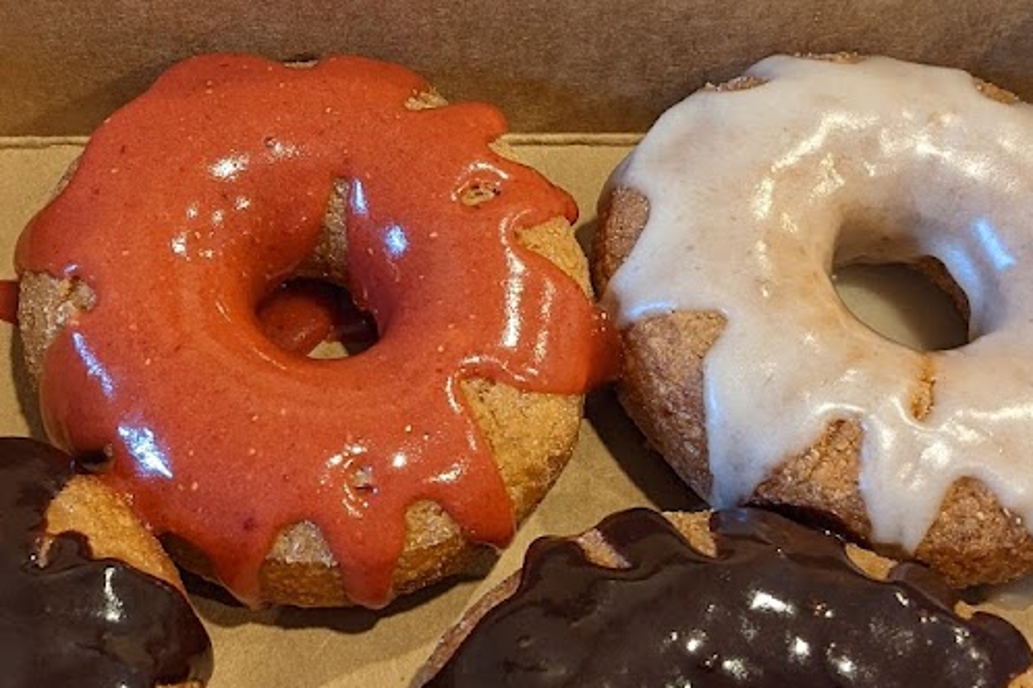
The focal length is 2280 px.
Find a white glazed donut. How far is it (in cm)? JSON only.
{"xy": [863, 403], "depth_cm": 30.3}
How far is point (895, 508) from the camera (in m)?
0.301
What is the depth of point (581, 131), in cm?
36.4
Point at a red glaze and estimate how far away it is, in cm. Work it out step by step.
Location: (237, 243)
Edges: (34, 224), (575, 392)
Span in the image = √((575 - 34)² + (392 - 224)²) = 566 px
Real span ≈ 7.7 cm
Depth = focal length × real span / span in the image = 2280 × 7.7 / 566 = 31.0 cm
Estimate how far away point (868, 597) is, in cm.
28.5
